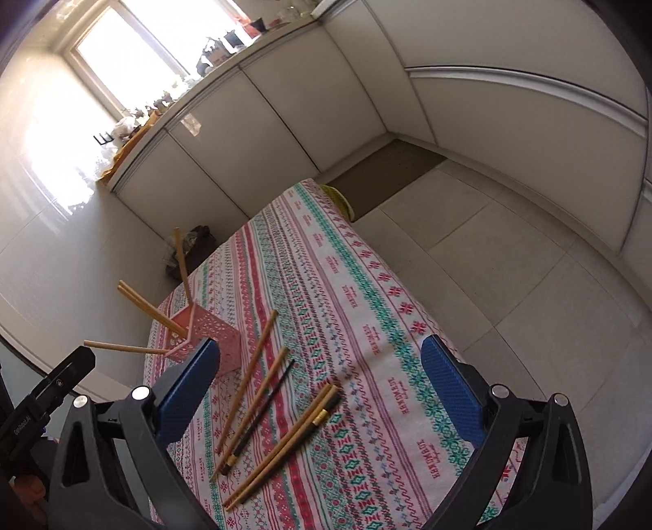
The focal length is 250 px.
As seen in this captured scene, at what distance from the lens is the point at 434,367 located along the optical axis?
95 mm

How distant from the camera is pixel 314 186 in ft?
1.911

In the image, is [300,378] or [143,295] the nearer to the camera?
[300,378]

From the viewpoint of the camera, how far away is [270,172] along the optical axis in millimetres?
1058

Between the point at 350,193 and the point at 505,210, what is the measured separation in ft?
2.106

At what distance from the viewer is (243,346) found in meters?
0.370

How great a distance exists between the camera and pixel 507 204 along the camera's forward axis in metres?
0.585

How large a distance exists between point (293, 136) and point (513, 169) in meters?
0.867

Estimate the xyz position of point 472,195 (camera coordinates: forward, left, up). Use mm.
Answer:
(678, -489, 239)

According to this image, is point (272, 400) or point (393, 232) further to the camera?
point (393, 232)

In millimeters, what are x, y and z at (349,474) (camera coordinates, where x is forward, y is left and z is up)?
(177, -27, -192)

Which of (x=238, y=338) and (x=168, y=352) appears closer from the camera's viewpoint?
(x=168, y=352)

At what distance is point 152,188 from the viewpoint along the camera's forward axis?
90.7 centimetres

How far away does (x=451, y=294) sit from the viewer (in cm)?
55.3

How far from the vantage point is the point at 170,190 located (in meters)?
0.947

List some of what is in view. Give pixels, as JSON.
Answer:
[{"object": "gold band", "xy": [233, 459]}]

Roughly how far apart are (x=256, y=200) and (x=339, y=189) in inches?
15.38

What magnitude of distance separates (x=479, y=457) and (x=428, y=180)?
0.955 meters
